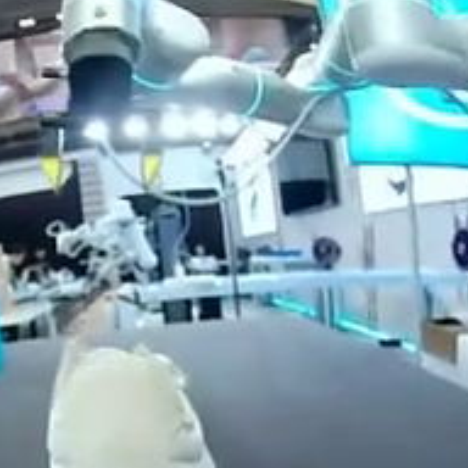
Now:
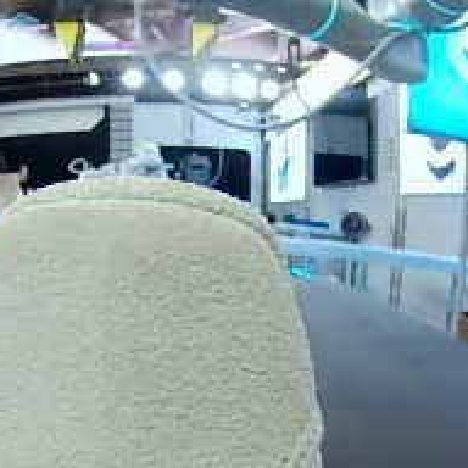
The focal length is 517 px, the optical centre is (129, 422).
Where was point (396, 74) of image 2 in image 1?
[323, 132]
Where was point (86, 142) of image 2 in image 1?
[59, 200]
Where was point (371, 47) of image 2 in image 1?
[298, 113]
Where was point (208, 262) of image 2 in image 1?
[147, 382]
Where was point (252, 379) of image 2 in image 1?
[164, 418]
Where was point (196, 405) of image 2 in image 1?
[147, 428]
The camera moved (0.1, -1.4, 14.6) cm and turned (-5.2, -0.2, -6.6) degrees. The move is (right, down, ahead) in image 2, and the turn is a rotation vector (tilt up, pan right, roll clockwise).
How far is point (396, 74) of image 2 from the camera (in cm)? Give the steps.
Same point in image 1: (323, 132)
Lens distortion: too large to triangulate
Depth ≈ 57.4 cm
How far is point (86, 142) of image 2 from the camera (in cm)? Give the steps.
Same point in image 1: (59, 200)
Lens distortion: too large to triangulate
Depth ≈ 541.9 cm
